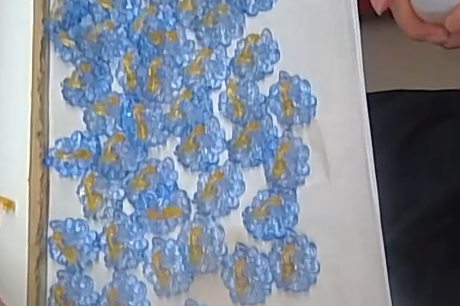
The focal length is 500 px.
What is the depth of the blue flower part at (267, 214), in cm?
32.2
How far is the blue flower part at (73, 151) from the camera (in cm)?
34.2
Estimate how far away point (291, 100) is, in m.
0.33
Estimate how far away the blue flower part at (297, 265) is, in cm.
31.6
